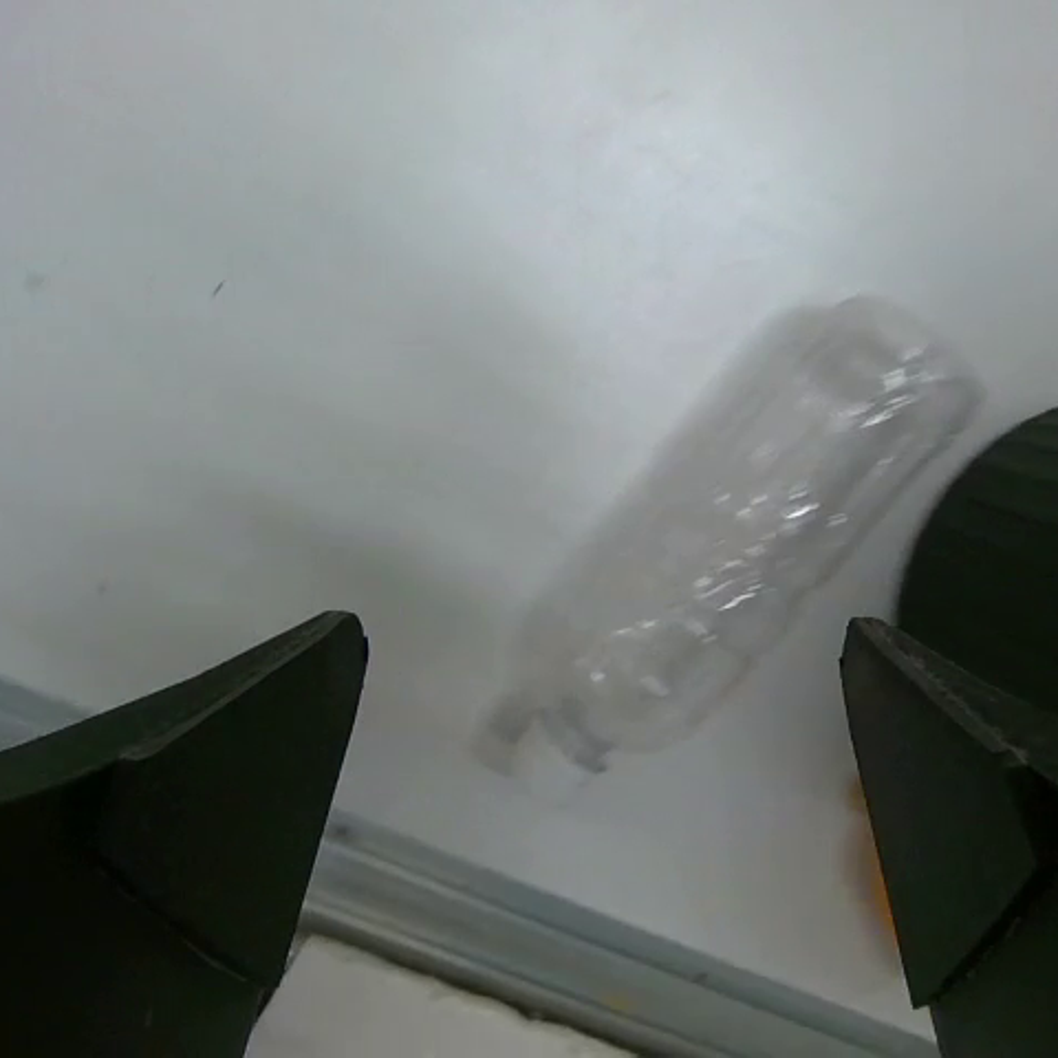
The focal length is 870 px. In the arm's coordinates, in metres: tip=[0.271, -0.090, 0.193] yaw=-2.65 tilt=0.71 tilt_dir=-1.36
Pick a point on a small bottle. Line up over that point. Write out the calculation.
Small bottle: pixel (693, 578)
Going straight down, the gripper lands at: (505, 483)
Gap right in the image ≈ 0.060 m
Gap up in the image ≈ -0.029 m
Image right, in the arm's axes = (cos(yaw), sin(yaw)) = (cos(-2.65), sin(-2.65)) = (-0.882, -0.472)
Image up, in the arm's axes = (-sin(yaw), cos(yaw)) = (0.472, -0.882)
Move = gap right × image right + gap up × image up = 0.060 × (-0.882, -0.472) + (-0.029) × (0.472, -0.882) = (-0.067, -0.003) m
New position = tip + move = (0.271, -0.090) + (-0.067, -0.003) = (0.204, -0.093) m
Distance to move = √((-0.067)² + (-0.003)²) = 0.067 m
Lined up already (within 0.02 m)? 0.067 ≥ 0.02, so no
